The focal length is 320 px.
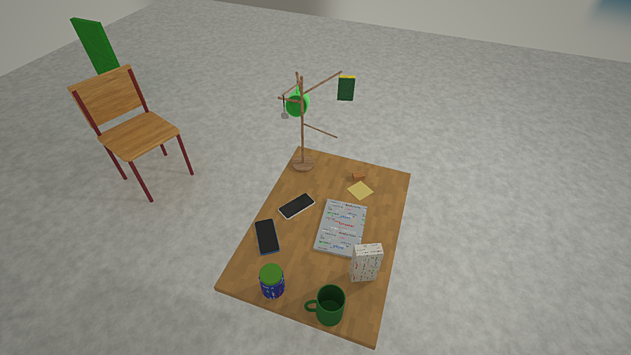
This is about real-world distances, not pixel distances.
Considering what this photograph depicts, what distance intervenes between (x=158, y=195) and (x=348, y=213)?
1.870 meters

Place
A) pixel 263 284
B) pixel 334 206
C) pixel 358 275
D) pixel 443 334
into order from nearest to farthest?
pixel 263 284 → pixel 358 275 → pixel 334 206 → pixel 443 334

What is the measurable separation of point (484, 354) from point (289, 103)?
5.661 ft

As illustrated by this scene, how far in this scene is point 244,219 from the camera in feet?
7.857

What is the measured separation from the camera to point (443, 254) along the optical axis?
2.218 metres

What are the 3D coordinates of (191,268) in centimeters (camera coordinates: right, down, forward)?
(-81.4, 60.0, 211.2)

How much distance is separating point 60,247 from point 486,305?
2828 mm

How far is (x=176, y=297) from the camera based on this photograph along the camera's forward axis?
77.82 inches

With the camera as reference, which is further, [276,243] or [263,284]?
[276,243]

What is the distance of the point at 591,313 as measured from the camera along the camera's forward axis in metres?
1.953

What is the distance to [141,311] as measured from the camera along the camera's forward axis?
6.280 feet

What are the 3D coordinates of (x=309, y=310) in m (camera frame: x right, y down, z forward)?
(-0.018, 0.407, 0.978)

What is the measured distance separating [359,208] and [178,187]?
184.7 cm

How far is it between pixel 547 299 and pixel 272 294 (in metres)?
1.924

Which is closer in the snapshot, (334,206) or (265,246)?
(265,246)

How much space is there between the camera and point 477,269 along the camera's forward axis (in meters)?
2.145

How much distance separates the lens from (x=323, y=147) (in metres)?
2.977

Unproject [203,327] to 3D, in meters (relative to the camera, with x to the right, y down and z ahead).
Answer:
(-0.651, 0.868, 1.859)

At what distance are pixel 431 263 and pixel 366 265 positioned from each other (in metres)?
1.356

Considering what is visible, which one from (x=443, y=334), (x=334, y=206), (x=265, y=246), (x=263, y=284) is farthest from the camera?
(x=443, y=334)

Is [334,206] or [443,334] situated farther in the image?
[443,334]

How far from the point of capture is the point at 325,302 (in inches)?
40.43

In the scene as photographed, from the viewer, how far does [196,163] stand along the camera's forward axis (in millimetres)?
2804
